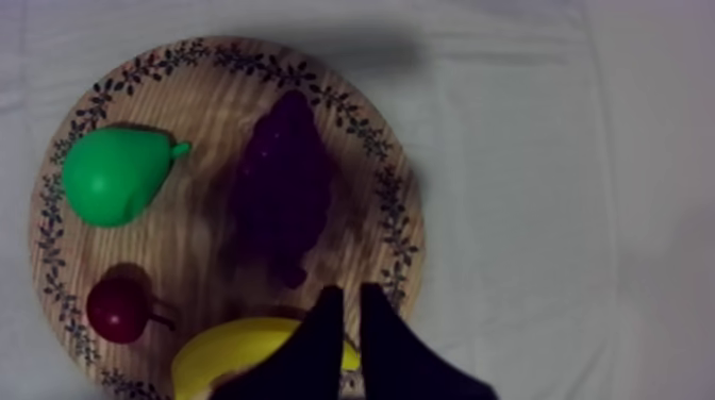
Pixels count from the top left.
more distant of the board near 213,116 / the small red fruit near 115,310 = the board
closer to viewer the pear near 112,176 vs the banana near 230,350 = the pear
